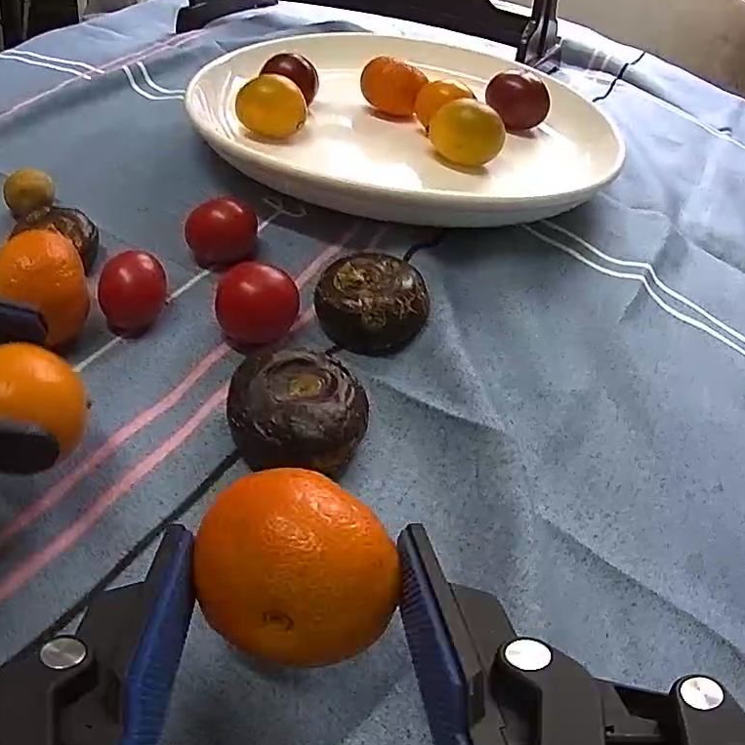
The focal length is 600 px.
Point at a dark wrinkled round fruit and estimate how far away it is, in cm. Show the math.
Location: (296, 408)
Opposite edges: (226, 404), (368, 418)
Size in pixels = sqrt((368 - 226)^2 + (418 - 404)^2) = 143 px
Actual size: about 4.4 cm
Distance from the camera = focal length * actual size / size in pixels = 600 * 4.4 / 143 = 18.5 cm
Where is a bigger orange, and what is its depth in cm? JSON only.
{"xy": [296, 571], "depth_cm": 10.5}
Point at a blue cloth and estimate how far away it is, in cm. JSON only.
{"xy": [697, 417], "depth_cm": 19.7}
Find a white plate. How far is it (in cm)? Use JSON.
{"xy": [355, 162], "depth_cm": 30.8}
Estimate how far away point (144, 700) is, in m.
0.075
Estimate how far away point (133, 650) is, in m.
0.081
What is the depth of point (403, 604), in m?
0.108
